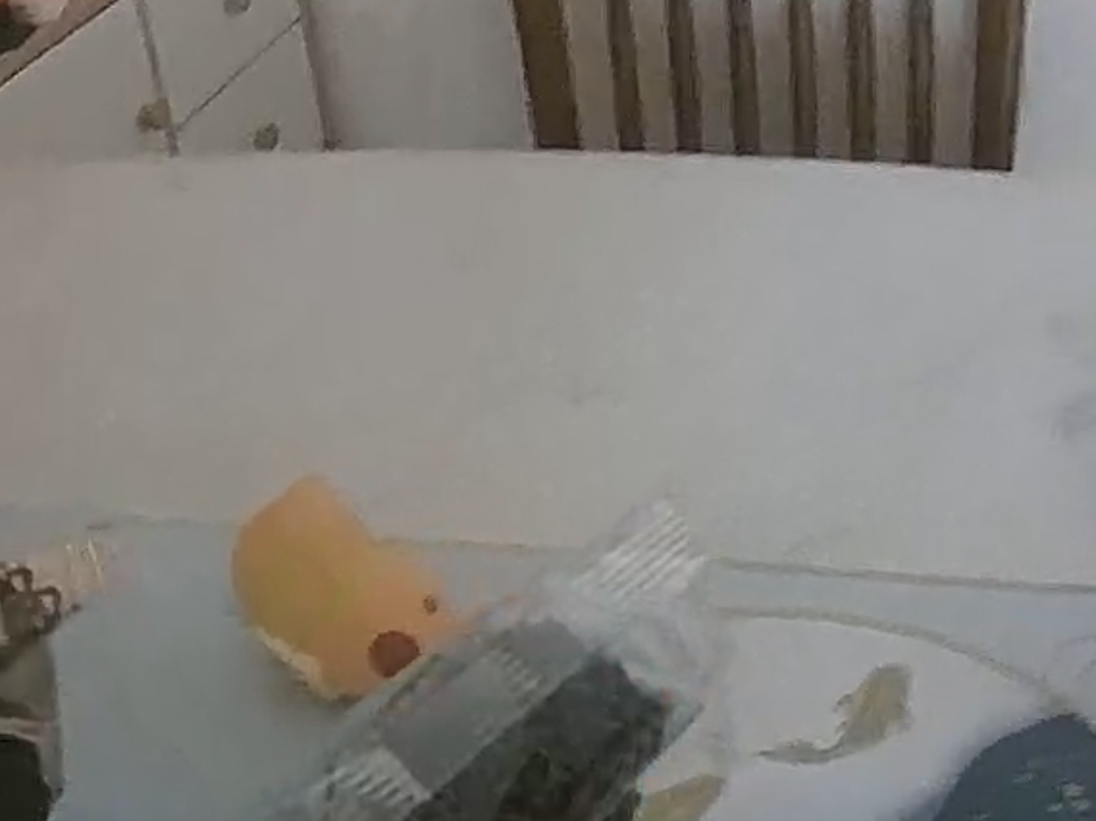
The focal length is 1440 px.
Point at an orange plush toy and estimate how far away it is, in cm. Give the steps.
Position in the image: (349, 608)
Edges: (274, 654), (384, 543)
Size in pixels = √((384 - 274)² + (654 - 543)²) = 156 px
True size ≈ 4.5 cm
Depth = focal length · true size / size in pixels = 1440 · 4.5 / 156 = 41.5 cm
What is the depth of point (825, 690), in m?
0.411
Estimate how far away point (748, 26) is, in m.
1.216
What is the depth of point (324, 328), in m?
0.612
